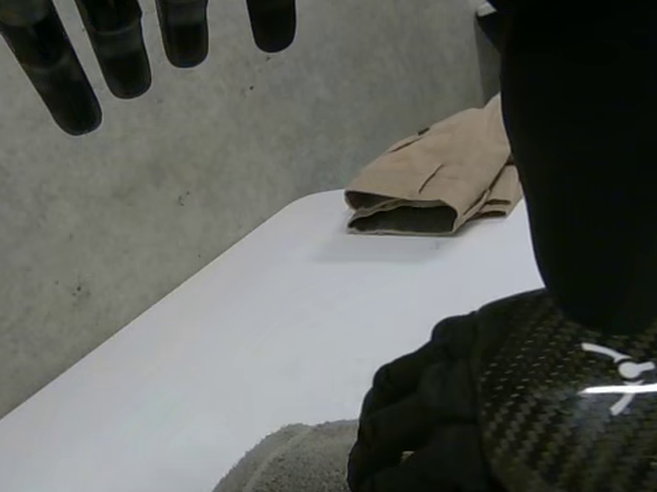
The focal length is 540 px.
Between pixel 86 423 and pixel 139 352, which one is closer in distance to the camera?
pixel 86 423

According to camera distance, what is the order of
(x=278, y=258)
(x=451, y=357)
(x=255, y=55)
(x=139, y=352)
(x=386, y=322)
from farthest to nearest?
(x=255, y=55) → (x=278, y=258) → (x=139, y=352) → (x=386, y=322) → (x=451, y=357)

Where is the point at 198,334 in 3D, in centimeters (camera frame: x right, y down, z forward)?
(-14.5, 9.9, 58.6)

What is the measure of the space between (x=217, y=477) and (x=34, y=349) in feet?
1.248

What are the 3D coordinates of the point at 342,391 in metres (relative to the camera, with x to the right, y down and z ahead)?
(0.010, 0.109, 0.399)

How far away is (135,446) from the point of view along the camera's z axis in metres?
0.427

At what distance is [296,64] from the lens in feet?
3.294

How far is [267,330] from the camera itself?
53.3 centimetres

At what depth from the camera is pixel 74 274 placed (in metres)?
0.659

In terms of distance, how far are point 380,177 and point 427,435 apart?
50.0 cm

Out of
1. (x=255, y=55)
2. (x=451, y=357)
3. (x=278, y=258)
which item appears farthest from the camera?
(x=255, y=55)

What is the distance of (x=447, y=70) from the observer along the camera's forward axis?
1.481 m

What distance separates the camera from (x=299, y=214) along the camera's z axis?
0.870 meters

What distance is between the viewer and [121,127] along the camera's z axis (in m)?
0.720

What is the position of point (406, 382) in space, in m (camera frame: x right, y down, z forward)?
(0.029, 0.051, 0.202)

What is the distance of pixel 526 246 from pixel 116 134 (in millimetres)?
538

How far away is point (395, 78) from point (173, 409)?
102.1cm

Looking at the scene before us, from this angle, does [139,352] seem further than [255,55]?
No

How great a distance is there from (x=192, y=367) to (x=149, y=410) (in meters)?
0.064

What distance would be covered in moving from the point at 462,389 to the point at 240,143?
0.771m

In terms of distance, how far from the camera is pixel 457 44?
1.533 m

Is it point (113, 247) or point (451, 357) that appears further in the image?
point (113, 247)

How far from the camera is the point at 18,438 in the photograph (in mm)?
521
